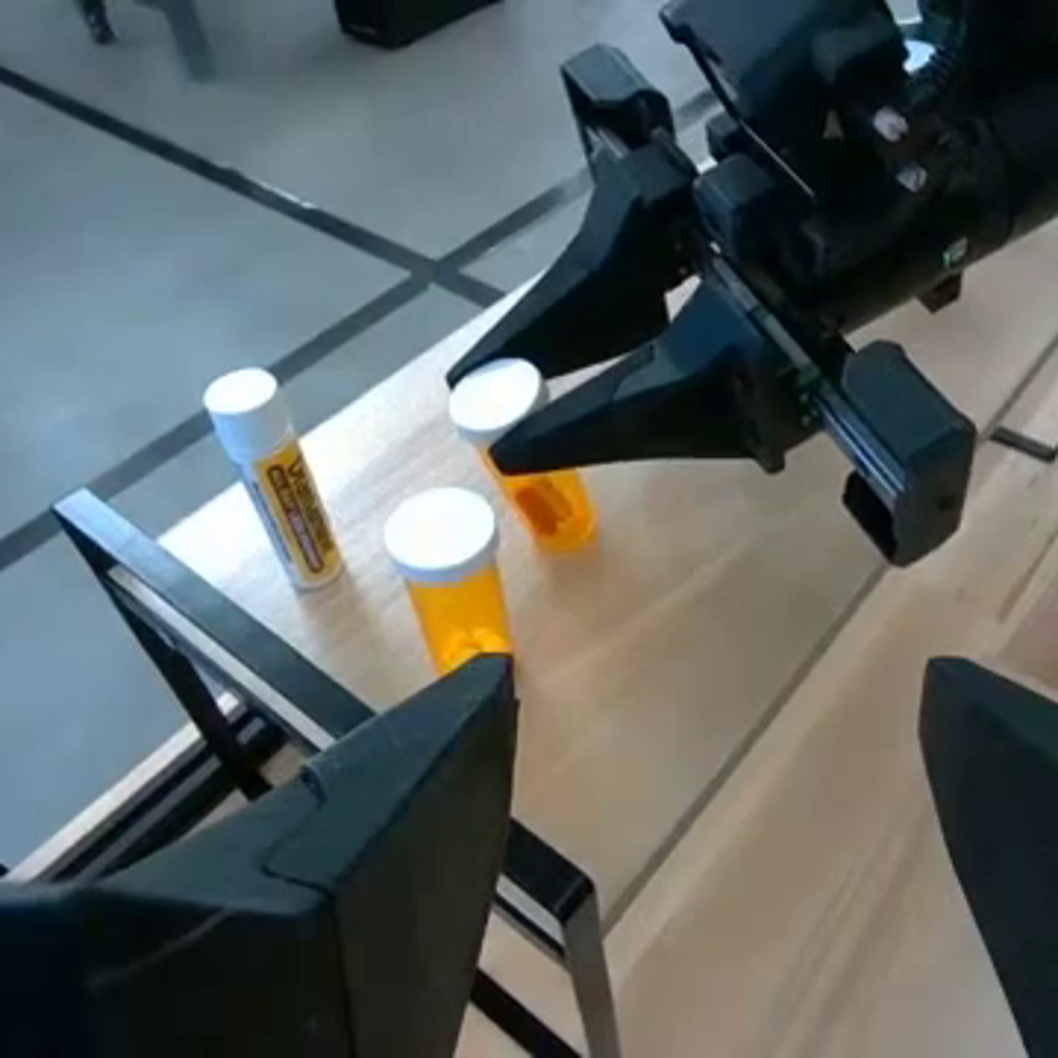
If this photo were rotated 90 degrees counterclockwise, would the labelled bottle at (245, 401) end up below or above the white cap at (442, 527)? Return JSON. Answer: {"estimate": "below"}
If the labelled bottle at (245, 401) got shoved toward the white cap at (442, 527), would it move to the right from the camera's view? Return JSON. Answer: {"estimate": "yes"}
